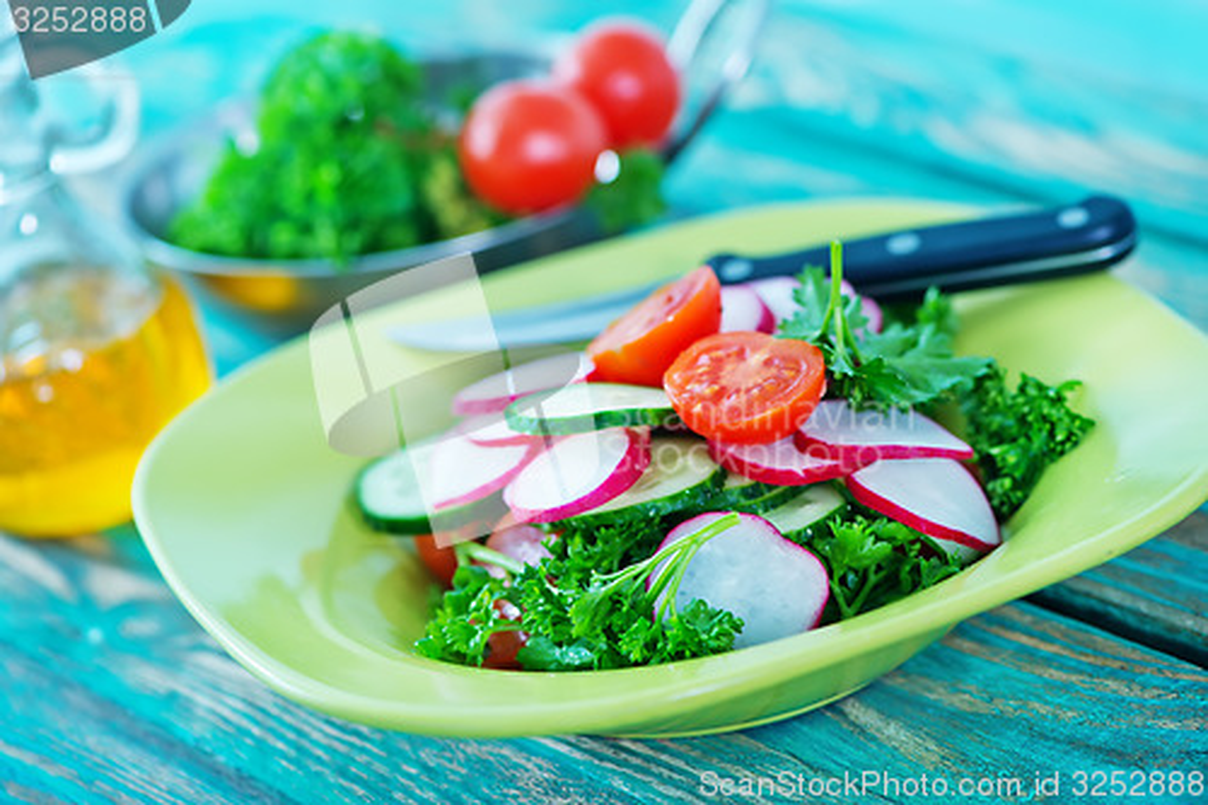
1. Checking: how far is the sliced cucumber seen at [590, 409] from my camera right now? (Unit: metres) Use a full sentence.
The camera sees the sliced cucumber seen at [590, 409] at a depth of 0.416 metres.
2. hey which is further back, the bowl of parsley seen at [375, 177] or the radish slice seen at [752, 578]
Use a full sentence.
Of the bowl of parsley seen at [375, 177] and the radish slice seen at [752, 578], the one sitting further away is the bowl of parsley.
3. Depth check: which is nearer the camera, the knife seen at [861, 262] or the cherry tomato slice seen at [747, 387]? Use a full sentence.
Of the knife seen at [861, 262] and the cherry tomato slice seen at [747, 387], the shallower in depth is the cherry tomato slice.
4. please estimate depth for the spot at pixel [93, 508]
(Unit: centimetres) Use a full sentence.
The spot at pixel [93, 508] lies at roughly 50.4 centimetres from the camera.
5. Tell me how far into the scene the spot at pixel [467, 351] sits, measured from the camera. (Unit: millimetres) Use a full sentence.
The camera sees the spot at pixel [467, 351] at a depth of 501 millimetres.
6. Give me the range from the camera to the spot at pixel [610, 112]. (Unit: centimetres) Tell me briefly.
The spot at pixel [610, 112] sits 68.9 centimetres from the camera.
